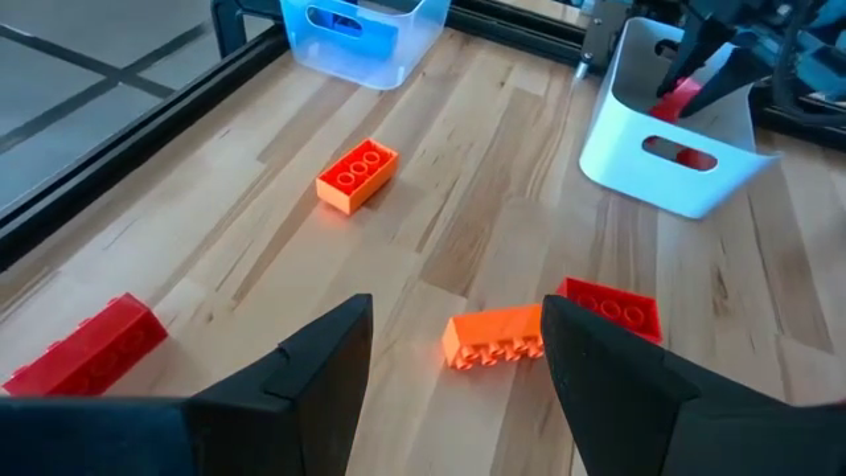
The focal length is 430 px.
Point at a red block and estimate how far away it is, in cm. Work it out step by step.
Location: (627, 308)
Edges: (569, 277), (660, 324)
Span in the image = sqrt((660 - 569)^2 + (324 - 277)^2) = 102 px
Real span ≈ 6.5 cm
Depth = focal length * real span / span in the image = 430 * 6.5 / 102 = 27.4 cm
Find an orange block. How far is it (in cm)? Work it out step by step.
Location: (357, 176)
Edges: (327, 202), (387, 147)
Span in the image = sqrt((387 - 327)^2 + (202 - 147)^2) = 81 px
Real span ≈ 6.7 cm
Depth = focal length * real span / span in the image = 430 * 6.7 / 81 = 35.6 cm
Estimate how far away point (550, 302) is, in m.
0.104
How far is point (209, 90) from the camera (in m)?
0.376
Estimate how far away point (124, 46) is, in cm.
186.1
